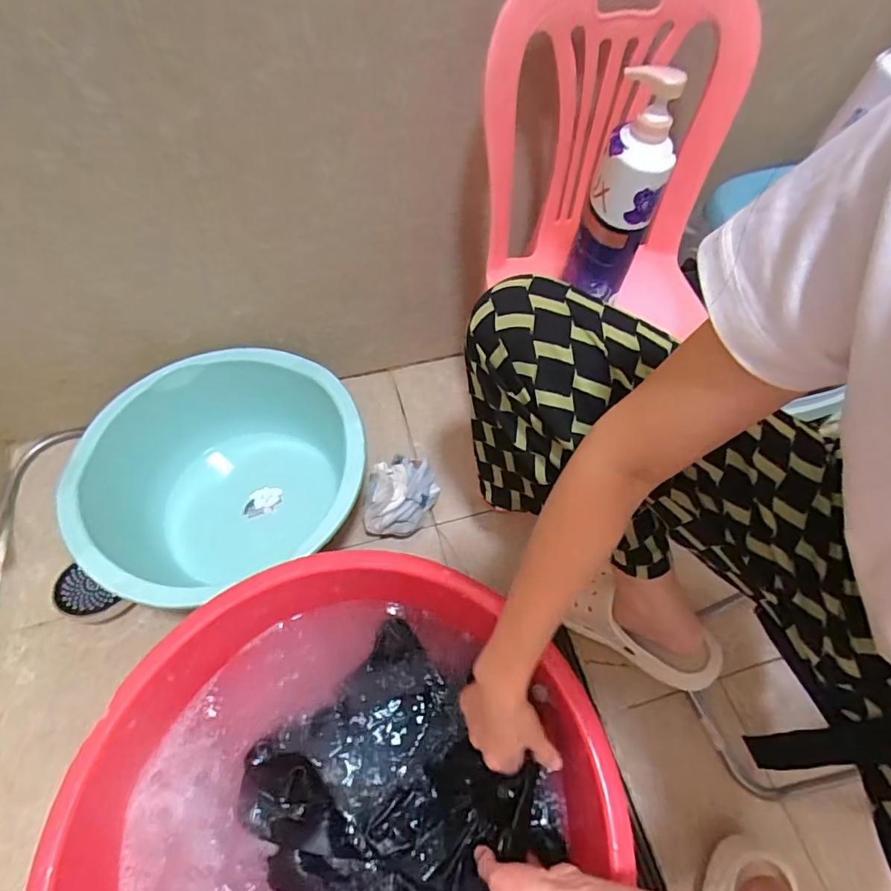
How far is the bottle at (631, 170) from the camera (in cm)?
55.7
